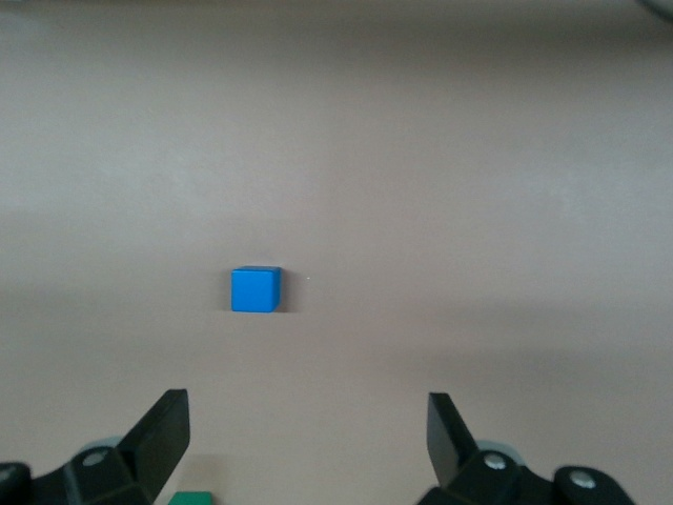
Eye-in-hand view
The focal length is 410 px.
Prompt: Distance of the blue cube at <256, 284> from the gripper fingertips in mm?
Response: 317mm

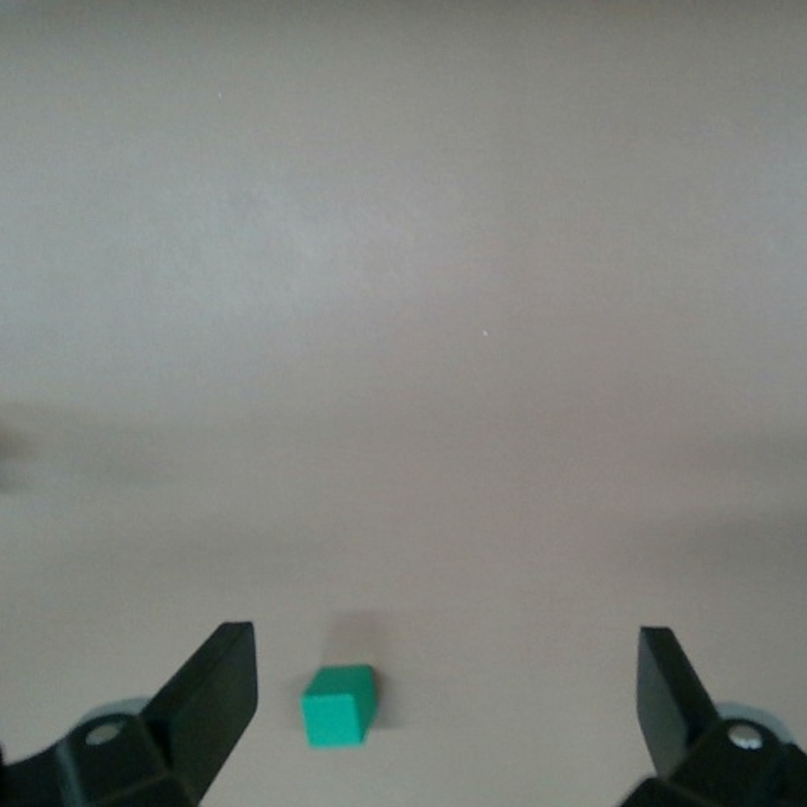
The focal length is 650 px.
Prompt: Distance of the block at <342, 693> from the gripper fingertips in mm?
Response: 445mm

